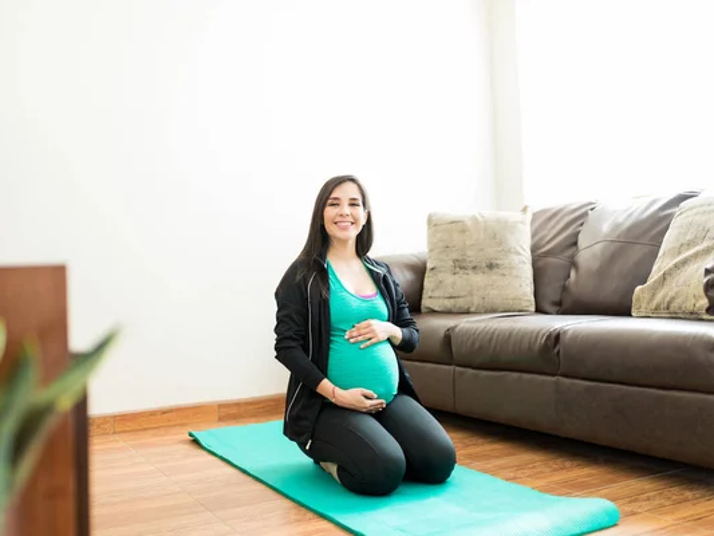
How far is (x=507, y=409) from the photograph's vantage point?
245 centimetres

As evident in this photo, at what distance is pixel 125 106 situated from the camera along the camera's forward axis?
311 centimetres

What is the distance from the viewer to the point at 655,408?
6.35 feet

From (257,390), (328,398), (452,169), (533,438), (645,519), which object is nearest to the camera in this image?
(645,519)

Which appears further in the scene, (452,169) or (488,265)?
(452,169)

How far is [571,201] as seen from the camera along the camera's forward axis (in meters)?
3.49

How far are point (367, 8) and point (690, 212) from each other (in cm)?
212

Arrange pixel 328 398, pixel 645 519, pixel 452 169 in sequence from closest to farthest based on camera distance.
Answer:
pixel 645 519 < pixel 328 398 < pixel 452 169

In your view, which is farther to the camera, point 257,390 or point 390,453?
point 257,390

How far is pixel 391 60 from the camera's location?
3.88 meters

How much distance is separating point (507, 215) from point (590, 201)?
391mm

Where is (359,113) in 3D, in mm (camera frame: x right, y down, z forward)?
(14, -809, 3740)

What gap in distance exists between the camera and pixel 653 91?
133 inches

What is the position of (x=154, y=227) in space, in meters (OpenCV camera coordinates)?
(-0.89, -0.18, 3.15)

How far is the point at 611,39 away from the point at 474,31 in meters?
0.88

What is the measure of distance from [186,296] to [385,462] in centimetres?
161

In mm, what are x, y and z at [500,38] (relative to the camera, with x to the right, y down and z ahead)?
(835, -1339, 4172)

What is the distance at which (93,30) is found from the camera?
3.06 meters

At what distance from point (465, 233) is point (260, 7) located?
1500 mm

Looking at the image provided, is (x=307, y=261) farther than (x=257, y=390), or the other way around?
(x=257, y=390)

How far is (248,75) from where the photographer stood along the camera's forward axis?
3.41 meters

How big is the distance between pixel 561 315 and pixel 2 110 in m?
2.36

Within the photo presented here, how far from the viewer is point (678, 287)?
7.60ft
